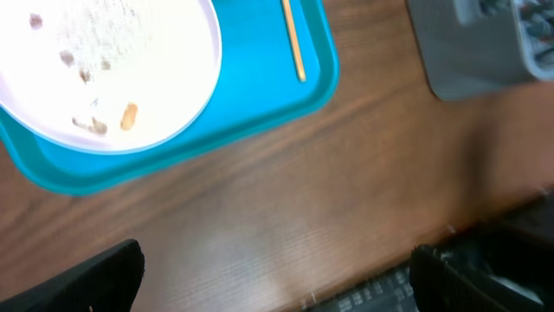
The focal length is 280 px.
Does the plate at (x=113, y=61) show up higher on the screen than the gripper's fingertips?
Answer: yes
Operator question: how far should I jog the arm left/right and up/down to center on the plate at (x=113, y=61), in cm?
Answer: 14.4 to the left and 4.0 up
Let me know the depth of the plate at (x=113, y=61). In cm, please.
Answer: 24.6
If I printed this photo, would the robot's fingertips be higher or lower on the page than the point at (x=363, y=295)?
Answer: higher
